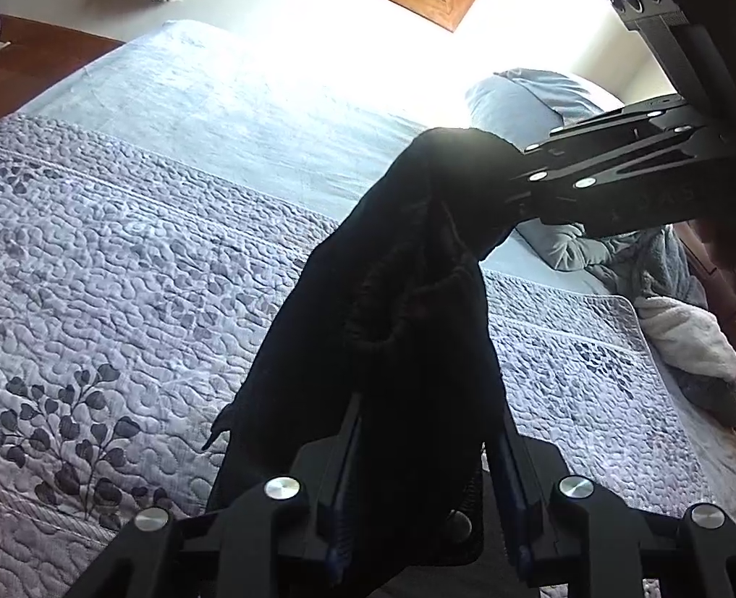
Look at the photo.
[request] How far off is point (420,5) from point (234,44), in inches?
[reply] About 38.7 in apart.
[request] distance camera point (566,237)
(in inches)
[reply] It's 44.0 in away.
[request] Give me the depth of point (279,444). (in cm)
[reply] The camera is 15.7 cm from point (279,444).
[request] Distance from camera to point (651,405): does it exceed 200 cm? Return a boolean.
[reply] False
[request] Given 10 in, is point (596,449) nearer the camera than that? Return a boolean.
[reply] False
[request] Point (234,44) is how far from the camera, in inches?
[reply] Somewhere near 50.3 in.
